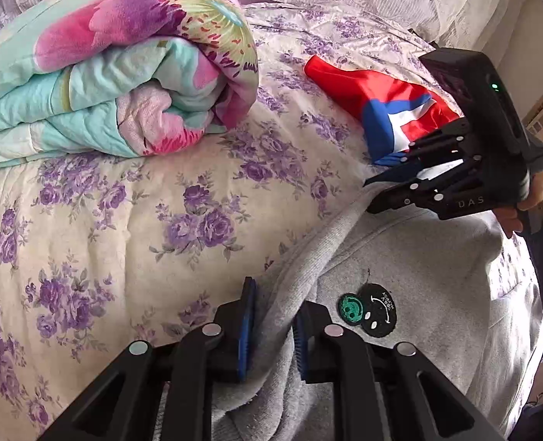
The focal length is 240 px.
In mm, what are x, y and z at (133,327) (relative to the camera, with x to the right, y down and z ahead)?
(-73, 56, 100)

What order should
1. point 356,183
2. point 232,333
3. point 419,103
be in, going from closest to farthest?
point 232,333 < point 356,183 < point 419,103

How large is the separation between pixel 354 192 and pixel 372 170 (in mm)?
49

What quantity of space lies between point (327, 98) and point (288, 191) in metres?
0.18

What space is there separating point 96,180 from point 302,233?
0.15m

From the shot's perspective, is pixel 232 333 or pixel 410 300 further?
pixel 410 300

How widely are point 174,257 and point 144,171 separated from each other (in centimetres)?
6.7

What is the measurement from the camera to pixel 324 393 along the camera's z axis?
108 millimetres

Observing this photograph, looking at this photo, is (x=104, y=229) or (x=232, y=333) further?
(x=104, y=229)

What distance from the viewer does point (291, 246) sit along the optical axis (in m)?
0.14

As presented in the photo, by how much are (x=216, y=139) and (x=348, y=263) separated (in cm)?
12.9

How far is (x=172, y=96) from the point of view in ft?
0.45

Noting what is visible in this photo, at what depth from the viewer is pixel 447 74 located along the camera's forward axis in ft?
0.39

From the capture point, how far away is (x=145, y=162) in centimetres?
14.7

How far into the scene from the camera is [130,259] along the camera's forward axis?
116mm

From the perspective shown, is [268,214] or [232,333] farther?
[268,214]

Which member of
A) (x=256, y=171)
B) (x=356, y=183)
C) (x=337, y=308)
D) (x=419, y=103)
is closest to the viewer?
(x=337, y=308)

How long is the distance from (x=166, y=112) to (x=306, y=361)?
160 mm

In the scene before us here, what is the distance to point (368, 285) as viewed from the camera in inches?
5.67

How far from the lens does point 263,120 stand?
196 mm

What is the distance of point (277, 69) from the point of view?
0.906 feet

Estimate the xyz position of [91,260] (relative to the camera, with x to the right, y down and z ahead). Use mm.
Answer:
(-105, 22, 108)

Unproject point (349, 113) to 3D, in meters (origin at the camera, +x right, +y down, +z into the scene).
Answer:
(0.097, -0.134, 0.263)
